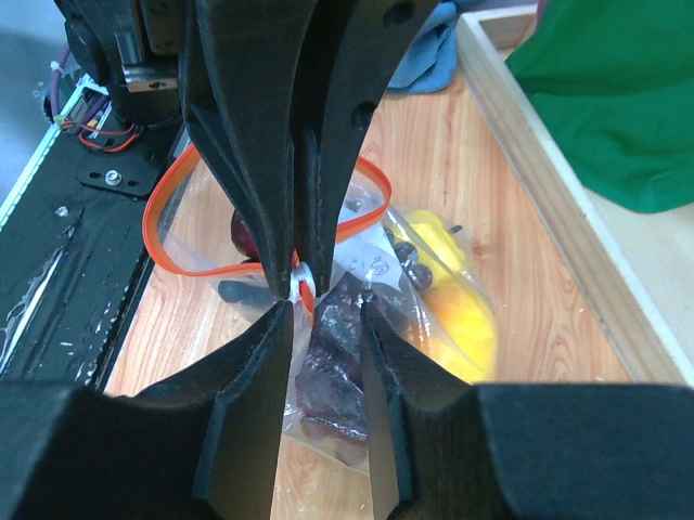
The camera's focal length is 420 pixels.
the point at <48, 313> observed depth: 0.333 m.
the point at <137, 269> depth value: 0.358 m.
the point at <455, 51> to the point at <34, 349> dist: 0.513 m.
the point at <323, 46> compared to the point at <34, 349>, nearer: The point at <323, 46>.
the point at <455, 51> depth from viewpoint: 0.490 m.
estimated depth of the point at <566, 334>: 0.388 m.
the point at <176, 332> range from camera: 0.342 m.
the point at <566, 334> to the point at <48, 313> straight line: 0.446 m.
